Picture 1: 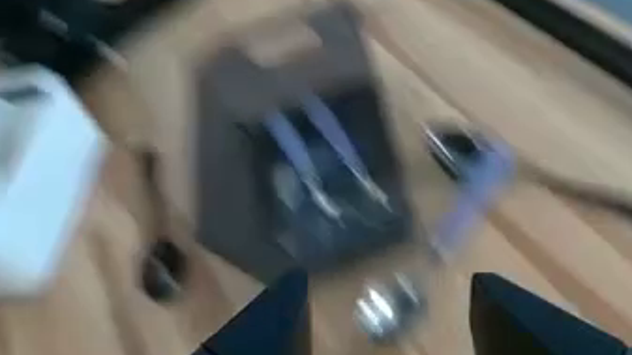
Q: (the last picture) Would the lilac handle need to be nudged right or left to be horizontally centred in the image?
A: left
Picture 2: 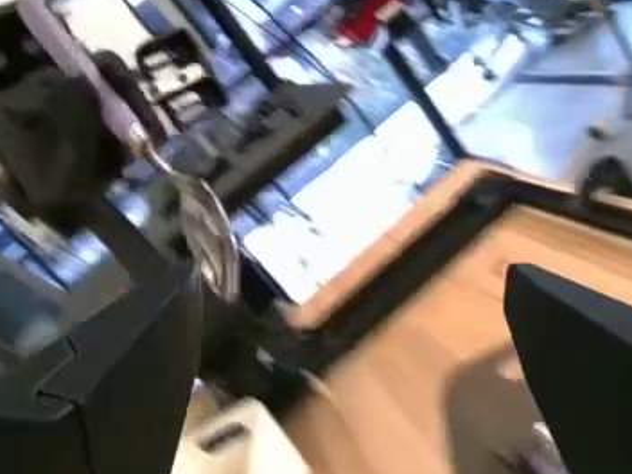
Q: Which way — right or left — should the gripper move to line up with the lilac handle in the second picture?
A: left
